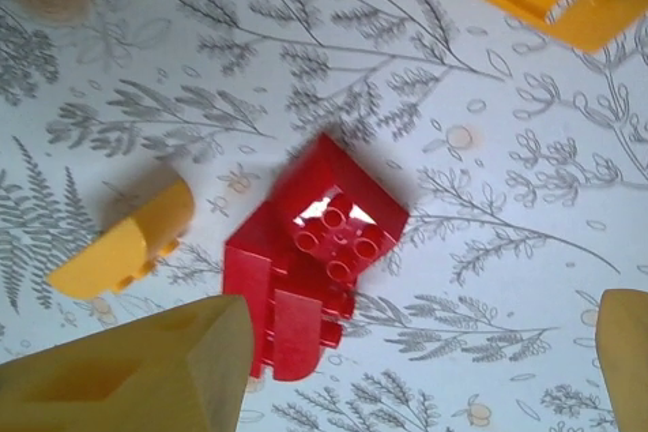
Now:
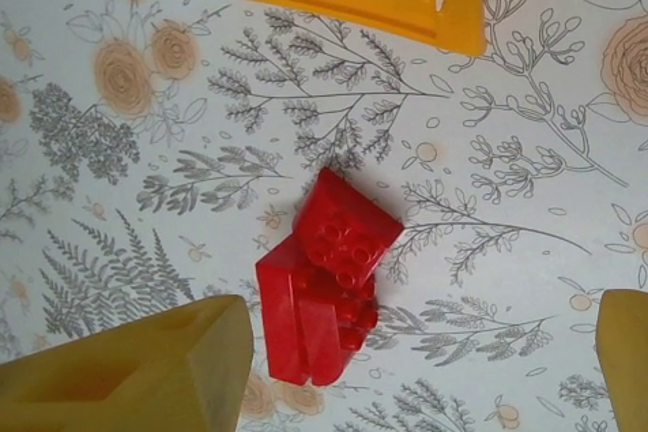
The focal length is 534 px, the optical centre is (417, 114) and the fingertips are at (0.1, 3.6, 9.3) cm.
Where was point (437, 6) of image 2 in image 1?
out of view
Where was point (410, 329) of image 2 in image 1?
[389, 321]
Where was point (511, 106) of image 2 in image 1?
[577, 105]
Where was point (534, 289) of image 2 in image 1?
[545, 299]
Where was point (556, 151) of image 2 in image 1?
[614, 163]
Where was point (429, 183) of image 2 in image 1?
[453, 172]
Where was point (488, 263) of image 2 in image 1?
[500, 266]
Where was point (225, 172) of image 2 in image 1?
[182, 116]
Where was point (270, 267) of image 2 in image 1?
[243, 248]
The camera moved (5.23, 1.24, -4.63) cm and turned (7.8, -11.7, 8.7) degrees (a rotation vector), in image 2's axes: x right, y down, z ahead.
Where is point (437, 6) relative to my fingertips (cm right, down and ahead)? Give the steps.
Match in image 1: out of view, so can't triangulate
Depth by eye: about 16.5 cm
Right of the camera = (x - centre x) * depth / focal length = (437 - 417) * 16.5 / 534 = 0.6 cm
Down from the camera = (y - centre y) * depth / focal length = (6 - 114) * 16.5 / 534 = -3.3 cm
From the fingertips = (right, down, depth) - fingertips = (0.6, -3.3, 16.5) - (0.1, 3.6, 9.3) = (0.5, -6.9, 7.2) cm
Between the fingers? no
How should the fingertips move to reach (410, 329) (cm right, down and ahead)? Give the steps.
Match in image 1: (389, 321)
Lens distortion: small
Without the rotation = (389, 321) rotated by (-7.8, 11.7, -8.7) degrees = (541, 408)
Disparity in x = 541 - 410 = 131 px
Pixels from centre = 541 - 417 = 124 px
Depth = (focal length * move right - pixels from centre * move ahead) / disparity = (534 * 5.23 - 124 * (-4.63)) / 131 = (2792.82 - (-574.12)) / 131 = 3366.94 / 131 = 25.7 cm
Right of the camera = (x - centre x) * depth / focal length = (410 - 417) * 25.7 / 534 = -0.3 cm
Down from the camera = (y - centre y) * depth / focal length = (329 - 114) * 25.7 / 534 = 10.3 cm
From the fingertips = (right, down, depth) - fingertips = (-0.3, 10.3, 25.7) - (0.1, 3.6, 9.3) = (-0.4, 6.7, 16.4) cm
Between the fingers? no
